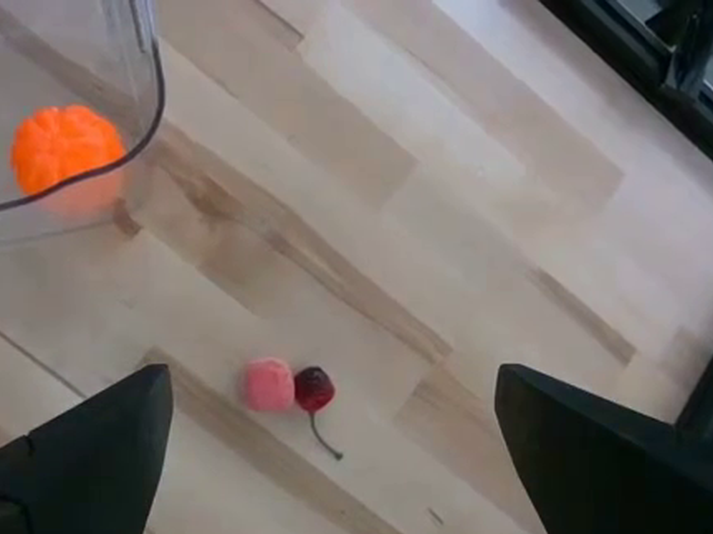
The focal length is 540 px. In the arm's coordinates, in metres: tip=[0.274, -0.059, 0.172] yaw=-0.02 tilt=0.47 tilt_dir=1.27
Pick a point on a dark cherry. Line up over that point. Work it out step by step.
Dark cherry: at (313, 392)
Where the gripper would land: (275, 365)
Error right in the picture ≈ 0.020 m
Error up in the picture ≈ -0.014 m
Picture right, in the arm's axes = (cos(yaw), sin(yaw)) = (cos(-0.02), sin(-0.02)) = (1.000, -0.020)
Picture up, in the arm's axes = (-sin(yaw), cos(yaw)) = (0.020, 1.000)
Move = error right · picture right + error up · picture up = 0.020 · (1.000, -0.020) + (-0.014) · (0.020, 1.000) = (0.020, -0.014) m
New position = tip + move = (0.274, -0.059) + (0.020, -0.014) = (0.294, -0.073) m
Distance to move = √(0.020² + (-0.014)²) = 0.024 m
Lined up before moving (within 0.02 m)? 0.024 ≥ 0.02, so no
